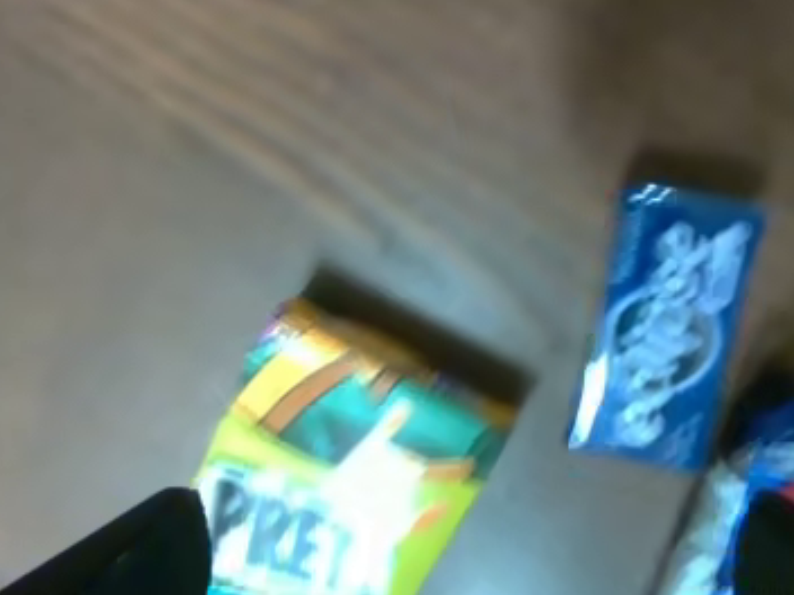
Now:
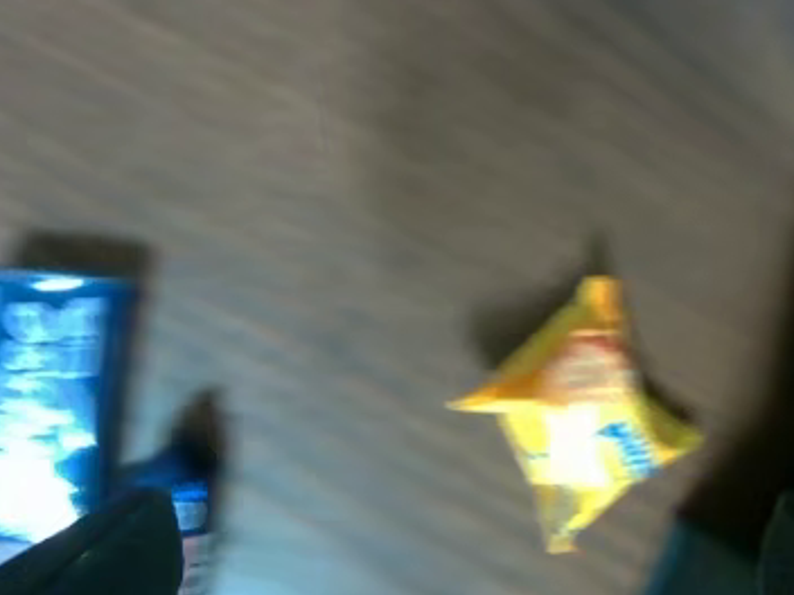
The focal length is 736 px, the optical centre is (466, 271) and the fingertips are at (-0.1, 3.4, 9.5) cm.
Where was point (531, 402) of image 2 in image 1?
out of view
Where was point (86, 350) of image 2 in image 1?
[723, 276]
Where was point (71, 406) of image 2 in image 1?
[704, 330]
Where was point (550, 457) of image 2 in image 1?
out of view
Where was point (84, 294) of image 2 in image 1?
[722, 217]
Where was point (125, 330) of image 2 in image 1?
[749, 258]
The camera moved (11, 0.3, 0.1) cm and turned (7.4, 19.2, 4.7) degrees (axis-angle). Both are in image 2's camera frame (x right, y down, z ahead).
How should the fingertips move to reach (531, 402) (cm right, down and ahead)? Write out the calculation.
In image 1: out of view, so can't triangulate
Depth ≈ 21.9 cm
Right of the camera = (x - centre x) * depth / focal length = (531 - 466) * 21.9 / 736 = 1.9 cm
Down from the camera = (y - centre y) * depth / focal length = (402 - 271) * 21.9 / 736 = 3.9 cm
From the fingertips = (right, down, depth) - fingertips = (1.9, 3.9, 21.9) - (-0.1, 3.4, 9.5) = (2.0, 0.5, 12.4) cm
Is that point where the fingertips would close? no
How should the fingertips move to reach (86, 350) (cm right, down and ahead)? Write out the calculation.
In image 1: (723, 276)
Lens distortion: small
Corrected for the turn = (723, 276) rotated by (-7.4, -19.2, -4.7) degrees = (471, 359)
Parallax in x = 471 - 86 = 385 px
Pixels from centre = 471 - 466 = 5 px
Depth = (focal length * move right - pixels from centre * move ahead) / parallax = (736 * 11 - 5 * 0.1) / 385 = (8096 - 0.5) / 385 = 8095.5 / 385 = 21.0 cm
Right of the camera = (x - centre x) * depth / focal length = (86 - 466) * 21.0 / 736 = -10.8 cm
Down from the camera = (y - centre y) * depth / focal length = (350 - 271) * 21.0 / 736 = 2.3 cm
From the fingertips = (right, down, depth) - fingertips = (-10.8, 2.3, 21.0) - (-0.1, 3.4, 9.5) = (-10.7, -1.1, 11.5) cm
Is that point where the fingertips would close? no
